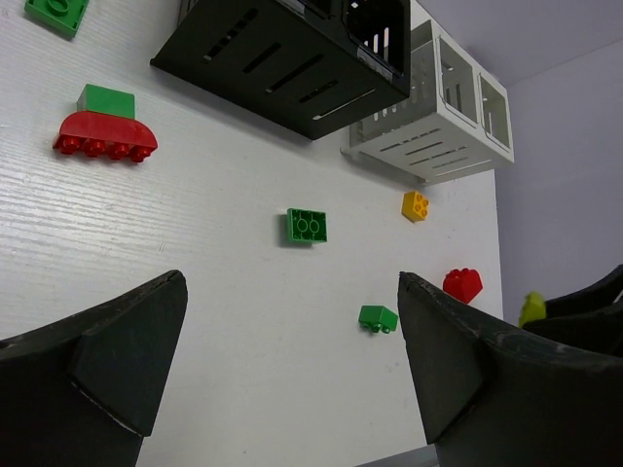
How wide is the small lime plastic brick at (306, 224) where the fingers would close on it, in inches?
Maybe 1.3 in.
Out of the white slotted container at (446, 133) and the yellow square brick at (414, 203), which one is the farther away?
The yellow square brick, I'd say.
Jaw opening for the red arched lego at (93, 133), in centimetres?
Somewhere near 2.6 cm.
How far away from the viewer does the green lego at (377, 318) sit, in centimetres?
Its depth is about 43.2 cm.
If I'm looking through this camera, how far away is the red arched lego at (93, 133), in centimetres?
Somewhere near 25.6 cm.
